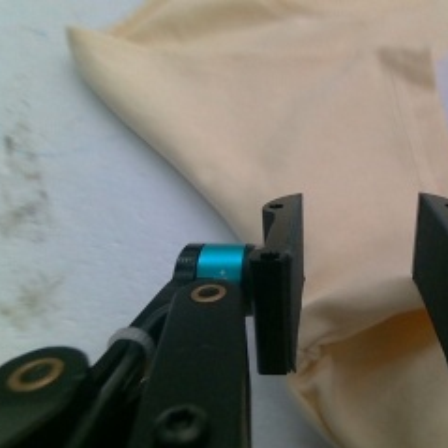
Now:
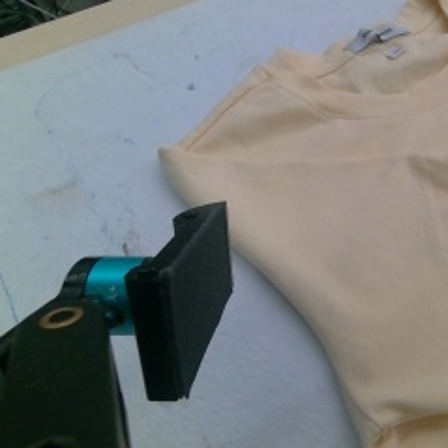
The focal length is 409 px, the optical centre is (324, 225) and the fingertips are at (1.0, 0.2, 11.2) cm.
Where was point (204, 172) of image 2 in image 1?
[124, 58]
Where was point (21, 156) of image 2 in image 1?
out of view
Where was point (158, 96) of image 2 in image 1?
out of view
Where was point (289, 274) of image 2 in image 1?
[210, 168]
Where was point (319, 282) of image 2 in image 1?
[247, 175]
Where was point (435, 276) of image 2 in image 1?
[401, 177]
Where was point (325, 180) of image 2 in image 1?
[273, 73]
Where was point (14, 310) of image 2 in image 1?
out of view
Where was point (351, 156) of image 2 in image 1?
[309, 51]
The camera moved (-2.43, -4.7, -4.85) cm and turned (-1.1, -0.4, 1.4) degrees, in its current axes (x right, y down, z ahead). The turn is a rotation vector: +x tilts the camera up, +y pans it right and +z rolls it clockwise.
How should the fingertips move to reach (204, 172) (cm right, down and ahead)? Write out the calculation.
Match in image 1: (124, 58)
Lens distortion: small
With the camera's turn undone = (124, 58) rotated by (1.1, 0.4, -1.4) degrees = (122, 54)
Disparity in y = 54 − 172 = -118 px
Pixels from centre = 54 − 225 = -171 px
Depth = (focal length × move down − pixels from centre × move ahead) / disparity = (409 × (-4.7) − (-171) × (-4.85)) / (-118) = (-1922.3 − 829.35) / (-118) = -2751.65 / (-118) = 23.3 cm
Right of the camera = (x − centre x) × depth / focal length = (204 − 324) × 23.3 / 409 = -6.8 cm
Down from the camera = (y − centre y) × depth / focal length = (172 − 225) × 23.3 / 409 = -3.0 cm
Offset = (right, down, depth) − fingertips = (-6.8, -3.0, 23.3) − (1.0, 0.2, 11.2) = (-7.8, -3.2, 12.1) cm
Would the fingertips close on that exact spot? no
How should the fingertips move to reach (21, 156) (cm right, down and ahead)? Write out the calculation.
Match in image 1: out of view, so can't triangulate
Estimated depth ≈ 24.7 cm
Right of the camera ≈ -18.5 cm
Down from the camera ≈ -4.2 cm
Offset = (right, down, depth) − fingertips = (-18.5, -4.2, 24.7) − (1.0, 0.2, 11.2) = (-19.5, -4.4, 13.5) cm
Would the fingertips close on that exact spot? no
